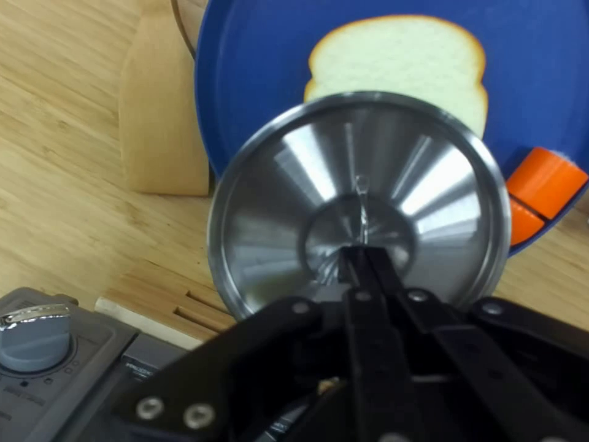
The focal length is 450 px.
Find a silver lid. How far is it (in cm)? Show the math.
Pixel: (433, 190)
Opposite edges: (210, 212), (506, 192)
Apparent size = √((506 − 210)² + (212 − 192)²) = 297 px
Physical size ≈ 11.4 cm
Depth = focal length × physical size ÷ apparent size = 450 × 11.4 ÷ 297 = 17.3 cm
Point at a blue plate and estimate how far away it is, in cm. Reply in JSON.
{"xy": [256, 67], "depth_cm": 28.5}
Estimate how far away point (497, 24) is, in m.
0.259
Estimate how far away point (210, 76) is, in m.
0.280
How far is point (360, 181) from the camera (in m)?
0.173
